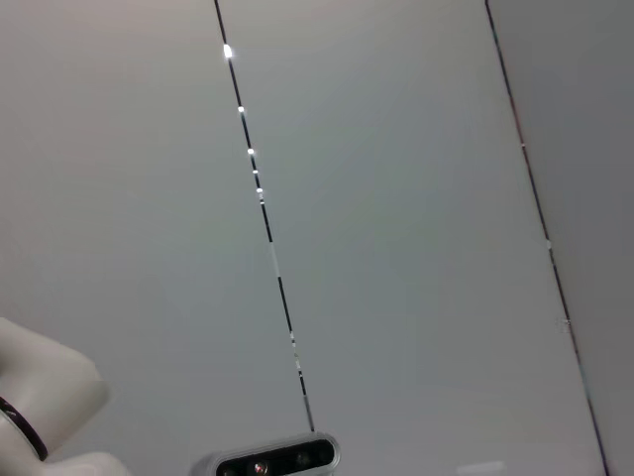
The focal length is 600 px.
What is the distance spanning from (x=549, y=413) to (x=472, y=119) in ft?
1.468

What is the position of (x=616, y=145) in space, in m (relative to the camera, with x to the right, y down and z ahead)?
(0.335, -0.108, 0.693)

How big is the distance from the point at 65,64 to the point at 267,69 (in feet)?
0.919

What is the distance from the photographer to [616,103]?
0.676 meters

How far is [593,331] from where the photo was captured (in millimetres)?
836

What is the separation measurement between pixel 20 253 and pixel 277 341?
37.4 centimetres

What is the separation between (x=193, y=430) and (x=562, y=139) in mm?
641

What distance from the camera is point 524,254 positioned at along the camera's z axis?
35.36 inches

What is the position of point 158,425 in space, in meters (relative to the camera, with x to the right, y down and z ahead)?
(-0.231, 0.260, 0.842)

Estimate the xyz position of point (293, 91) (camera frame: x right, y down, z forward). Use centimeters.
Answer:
(-4.4, -21.6, 87.8)

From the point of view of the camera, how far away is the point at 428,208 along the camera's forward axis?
891 millimetres

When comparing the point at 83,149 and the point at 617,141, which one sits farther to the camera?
the point at 83,149

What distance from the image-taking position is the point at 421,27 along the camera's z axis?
89.9 cm

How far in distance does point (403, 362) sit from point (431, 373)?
44 millimetres

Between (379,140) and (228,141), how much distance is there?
0.222 metres

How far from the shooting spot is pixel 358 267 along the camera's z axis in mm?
880

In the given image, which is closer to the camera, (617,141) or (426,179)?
(617,141)

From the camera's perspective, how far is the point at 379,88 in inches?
35.04

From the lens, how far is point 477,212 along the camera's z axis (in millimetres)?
896

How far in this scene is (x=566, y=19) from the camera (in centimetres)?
73.2
